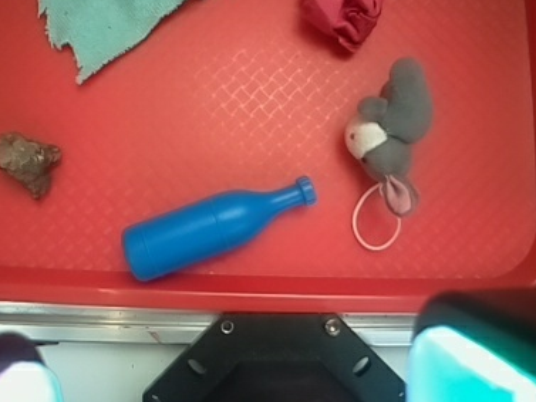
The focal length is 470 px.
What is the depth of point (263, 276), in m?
0.27
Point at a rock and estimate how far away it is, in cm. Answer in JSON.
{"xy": [29, 164], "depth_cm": 25.3}
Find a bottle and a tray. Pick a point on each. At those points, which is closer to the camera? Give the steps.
Bottle: pixel (213, 233), depth ≈ 25.0 cm
Tray: pixel (232, 95), depth ≈ 28.5 cm
Comparison: 25.0 < 28.5
Answer: bottle
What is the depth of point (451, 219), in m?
0.28
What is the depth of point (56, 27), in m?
0.28
